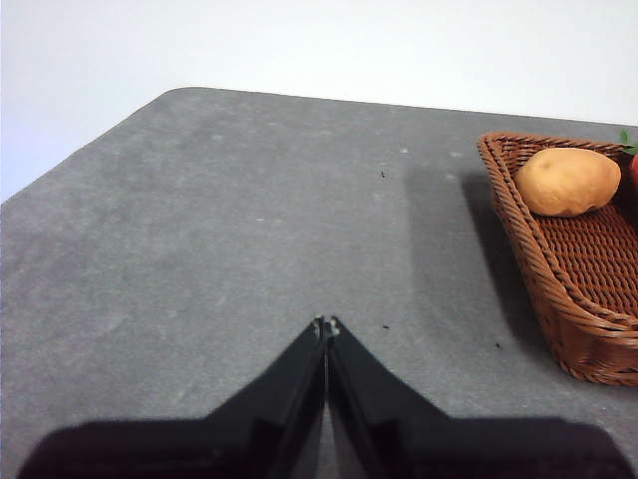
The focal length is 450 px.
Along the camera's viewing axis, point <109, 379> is 0.261 metres out.
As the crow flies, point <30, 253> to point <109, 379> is 0.158 metres.
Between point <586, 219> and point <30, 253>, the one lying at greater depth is point <586, 219>.
